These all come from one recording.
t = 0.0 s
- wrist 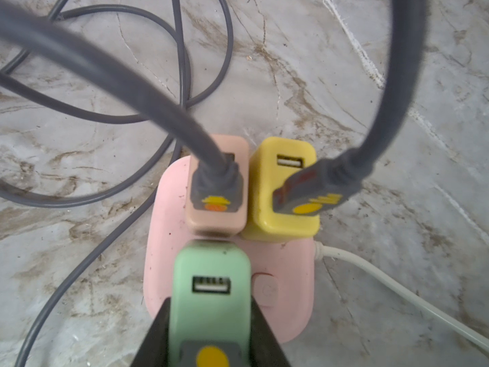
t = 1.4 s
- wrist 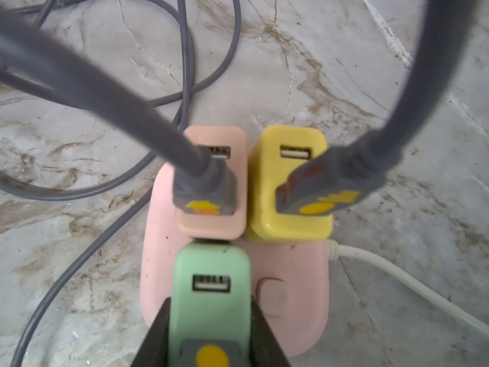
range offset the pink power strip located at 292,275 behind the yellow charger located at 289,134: 2.5 cm.
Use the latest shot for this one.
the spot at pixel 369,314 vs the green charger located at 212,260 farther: The spot at pixel 369,314.
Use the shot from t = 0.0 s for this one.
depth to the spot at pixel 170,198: 13.1 cm.
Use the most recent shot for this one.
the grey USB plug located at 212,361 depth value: 6.2 cm.
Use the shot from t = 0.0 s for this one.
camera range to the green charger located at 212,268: 7.2 cm.
